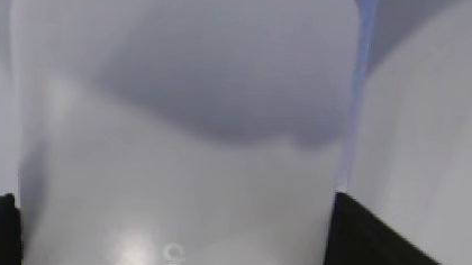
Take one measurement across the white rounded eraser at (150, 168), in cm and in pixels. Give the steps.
True size ≈ 6.0 cm
Edge pixels: (21, 168), (338, 168)
Size in pixels = 338 - 21 = 317 px
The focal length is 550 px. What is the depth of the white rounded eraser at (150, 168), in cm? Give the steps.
Distance = focal length · true size / size in pixels = 550 · 6.0 / 317 = 10.4 cm
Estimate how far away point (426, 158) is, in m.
0.154
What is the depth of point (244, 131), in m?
0.101
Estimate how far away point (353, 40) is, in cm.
9.7
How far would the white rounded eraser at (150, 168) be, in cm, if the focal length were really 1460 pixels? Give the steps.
Distance = focal length · true size / size in pixels = 1460 · 6.0 / 317 = 27.6 cm
